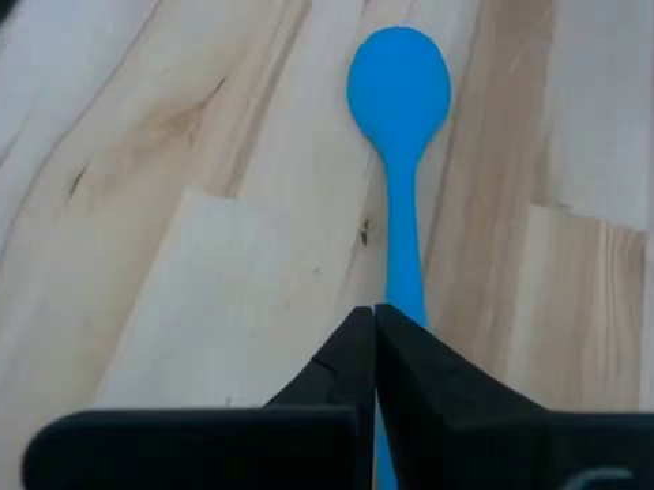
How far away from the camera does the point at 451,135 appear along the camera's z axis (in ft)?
0.596

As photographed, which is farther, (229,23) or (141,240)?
(229,23)

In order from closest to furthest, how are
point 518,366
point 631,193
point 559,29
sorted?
point 518,366
point 631,193
point 559,29

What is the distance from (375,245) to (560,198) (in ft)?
0.247

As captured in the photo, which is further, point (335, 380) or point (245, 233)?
point (245, 233)

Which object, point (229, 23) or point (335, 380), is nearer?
point (335, 380)

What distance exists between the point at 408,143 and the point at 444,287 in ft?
0.188

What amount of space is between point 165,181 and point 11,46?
11.0cm

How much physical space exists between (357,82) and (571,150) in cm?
9.2

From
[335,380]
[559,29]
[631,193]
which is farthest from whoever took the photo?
[559,29]

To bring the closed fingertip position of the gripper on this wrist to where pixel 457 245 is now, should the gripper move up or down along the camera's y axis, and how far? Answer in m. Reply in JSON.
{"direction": "up", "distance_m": 0.020}

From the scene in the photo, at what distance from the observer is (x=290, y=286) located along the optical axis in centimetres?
16.2

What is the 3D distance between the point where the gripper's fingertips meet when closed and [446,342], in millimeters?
53

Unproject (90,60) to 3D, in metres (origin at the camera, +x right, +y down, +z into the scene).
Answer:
(-0.108, -0.084, 0.204)

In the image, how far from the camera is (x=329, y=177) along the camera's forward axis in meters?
0.177

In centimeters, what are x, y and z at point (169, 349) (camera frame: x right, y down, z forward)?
(-5.5, 3.7, 15.5)

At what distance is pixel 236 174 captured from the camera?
0.179 m

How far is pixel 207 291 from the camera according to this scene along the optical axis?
162 millimetres

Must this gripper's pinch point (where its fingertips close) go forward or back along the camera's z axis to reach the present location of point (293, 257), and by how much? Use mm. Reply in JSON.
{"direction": "forward", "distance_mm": 56}

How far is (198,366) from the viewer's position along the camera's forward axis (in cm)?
15.3

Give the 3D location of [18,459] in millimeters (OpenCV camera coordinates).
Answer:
(-101, 70, 145)

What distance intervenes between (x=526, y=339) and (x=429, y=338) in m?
0.085

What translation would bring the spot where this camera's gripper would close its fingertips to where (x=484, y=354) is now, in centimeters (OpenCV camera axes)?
(4.2, 1.8, 4.1)

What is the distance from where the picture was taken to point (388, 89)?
179 mm

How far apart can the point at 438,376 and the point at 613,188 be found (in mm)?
146

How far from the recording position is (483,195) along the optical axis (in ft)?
0.562

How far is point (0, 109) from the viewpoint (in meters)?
0.196
